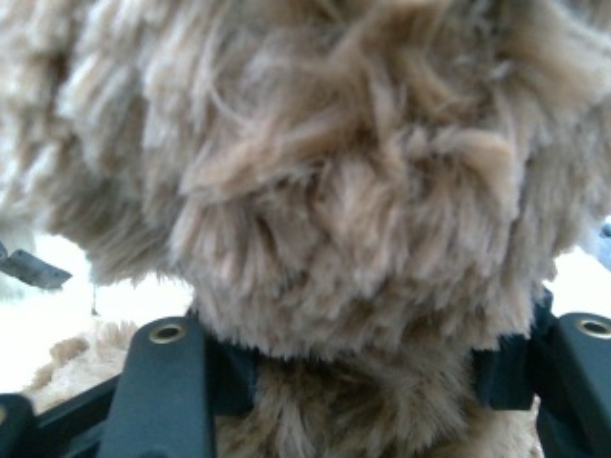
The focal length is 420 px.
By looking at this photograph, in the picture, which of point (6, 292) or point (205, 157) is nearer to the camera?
point (205, 157)

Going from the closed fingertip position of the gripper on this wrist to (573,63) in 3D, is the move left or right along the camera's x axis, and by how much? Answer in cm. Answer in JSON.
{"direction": "right", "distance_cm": 1.7}

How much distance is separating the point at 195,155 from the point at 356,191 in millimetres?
21

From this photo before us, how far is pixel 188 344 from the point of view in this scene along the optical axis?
70 millimetres

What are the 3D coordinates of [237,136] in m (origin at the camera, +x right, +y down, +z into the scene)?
(-0.008, -0.011, 0.051)

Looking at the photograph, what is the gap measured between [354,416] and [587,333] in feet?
0.140

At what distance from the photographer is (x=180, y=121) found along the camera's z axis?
52 millimetres

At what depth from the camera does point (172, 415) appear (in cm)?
5.6

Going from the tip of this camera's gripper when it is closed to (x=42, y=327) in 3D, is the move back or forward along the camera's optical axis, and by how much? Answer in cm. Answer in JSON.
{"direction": "forward", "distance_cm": 19.2}

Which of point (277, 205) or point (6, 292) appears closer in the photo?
point (277, 205)

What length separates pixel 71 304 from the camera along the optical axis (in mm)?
317

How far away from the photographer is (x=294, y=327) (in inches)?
2.42

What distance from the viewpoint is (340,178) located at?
52 millimetres

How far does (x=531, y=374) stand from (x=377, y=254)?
1.78 inches

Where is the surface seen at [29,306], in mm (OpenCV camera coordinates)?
(-204, 57, 313)

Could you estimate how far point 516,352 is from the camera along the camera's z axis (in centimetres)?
7.3

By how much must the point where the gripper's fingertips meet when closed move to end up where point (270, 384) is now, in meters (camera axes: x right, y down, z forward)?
(-0.020, 0.020, -0.035)

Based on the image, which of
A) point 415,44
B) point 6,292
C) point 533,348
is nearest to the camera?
point 415,44

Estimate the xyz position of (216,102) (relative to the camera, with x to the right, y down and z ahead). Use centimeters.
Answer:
(-1.1, -1.5, 5.1)

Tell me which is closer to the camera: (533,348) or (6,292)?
(533,348)

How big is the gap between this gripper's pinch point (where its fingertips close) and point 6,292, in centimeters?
31.5

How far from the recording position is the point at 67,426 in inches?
2.53

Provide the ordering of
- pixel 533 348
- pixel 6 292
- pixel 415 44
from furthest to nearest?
1. pixel 6 292
2. pixel 533 348
3. pixel 415 44

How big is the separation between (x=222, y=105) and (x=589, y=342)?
0.066m

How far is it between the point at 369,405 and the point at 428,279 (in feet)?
0.108

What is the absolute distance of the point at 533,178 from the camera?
0.171 ft

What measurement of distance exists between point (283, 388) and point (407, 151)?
5.0 centimetres
